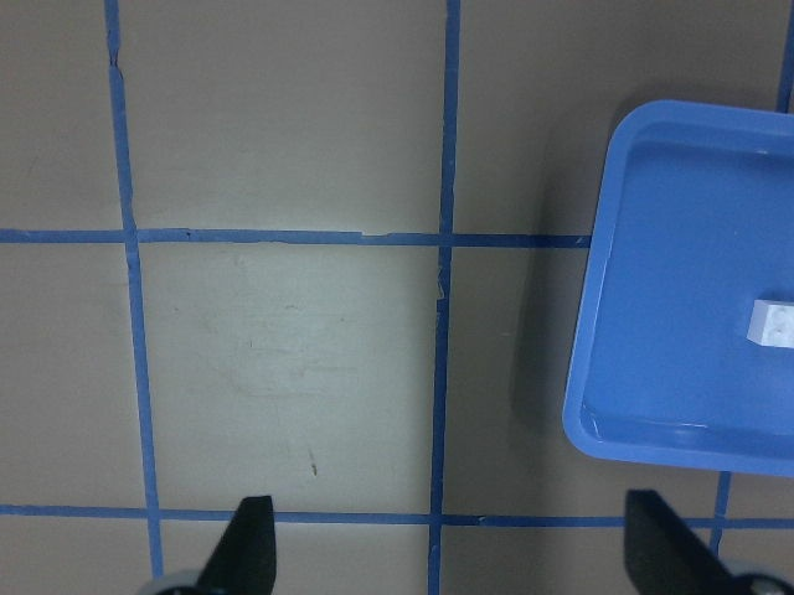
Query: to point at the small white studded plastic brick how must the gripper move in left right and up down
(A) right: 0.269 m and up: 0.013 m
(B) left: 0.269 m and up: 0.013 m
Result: (A)
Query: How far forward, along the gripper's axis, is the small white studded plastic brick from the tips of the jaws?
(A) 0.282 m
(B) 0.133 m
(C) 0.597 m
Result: (A)
